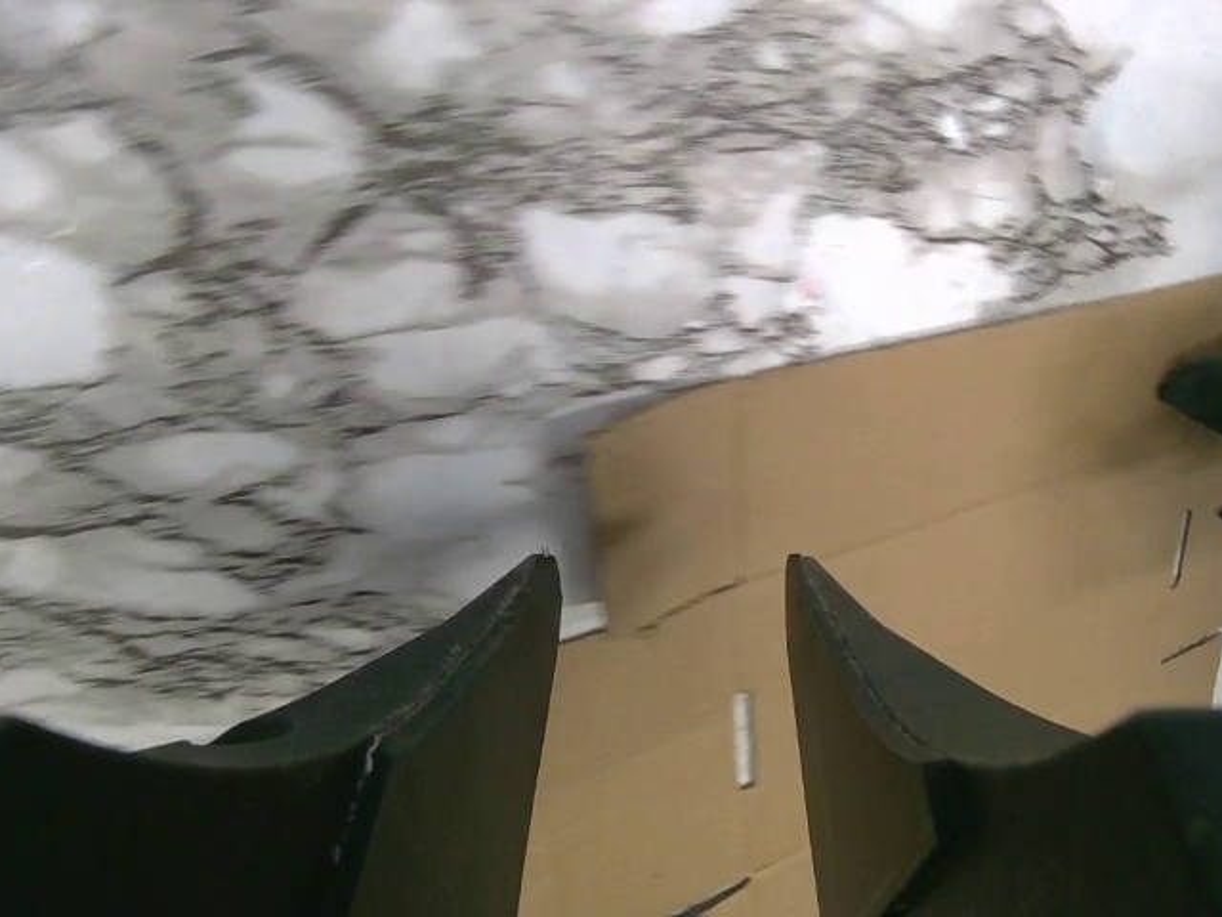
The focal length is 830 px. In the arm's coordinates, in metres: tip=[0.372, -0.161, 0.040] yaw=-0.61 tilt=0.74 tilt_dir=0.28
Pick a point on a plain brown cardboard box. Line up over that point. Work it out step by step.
Plain brown cardboard box: pixel (974, 463)
Where the gripper would land: (613, 527)
Gap right in the picture ≈ 0.102 m
Gap up in the picture ≈ -0.002 m
Picture right, in the arm's axes = (cos(yaw), sin(yaw)) = (cos(-0.61), sin(-0.61)) = (0.820, -0.573)
Picture up, in the arm's axes = (-sin(yaw), cos(yaw)) = (0.573, 0.820)
Move = gap right * picture right + gap up * picture up = 0.102 * (0.820, -0.573) + (-0.002) * (0.573, 0.820) = (0.082, -0.060) m
New position = tip + move = (0.372, -0.161) + (0.082, -0.060) = (0.454, -0.221) m
Distance to move = sqrt(0.082^2 + (-0.060)^2) = 0.102 m
Lined up before the move (within 0.02 m)? 0.102 >= 0.02, so no
